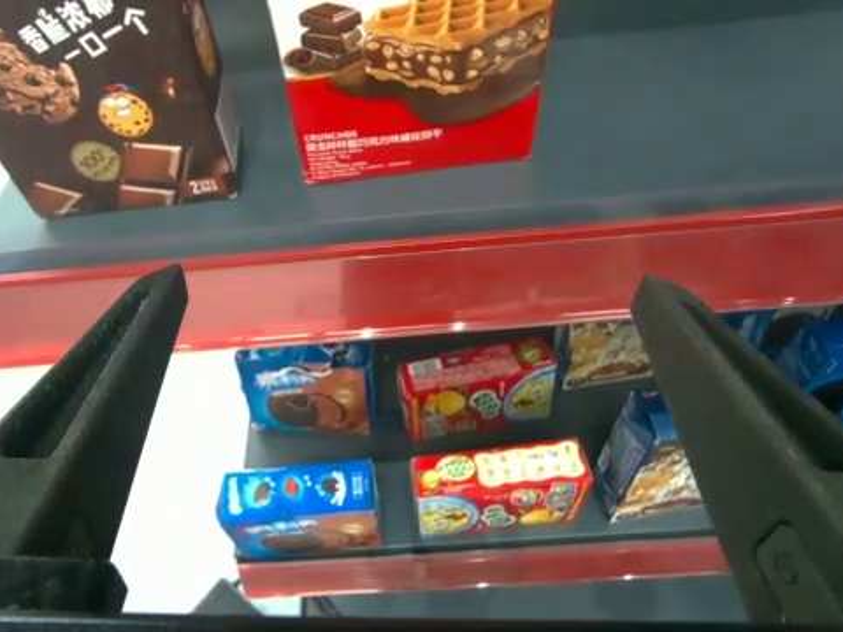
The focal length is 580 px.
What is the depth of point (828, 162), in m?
0.260
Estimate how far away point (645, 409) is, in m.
0.461
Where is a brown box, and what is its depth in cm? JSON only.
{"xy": [85, 78], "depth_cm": 24.6}
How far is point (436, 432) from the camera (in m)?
0.618
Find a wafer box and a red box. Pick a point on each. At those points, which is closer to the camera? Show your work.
Wafer box: at (411, 71), depth ≈ 24.3 cm
Red box: at (497, 488), depth ≈ 50.6 cm
Depths: 24.3 < 50.6
Closer: wafer box
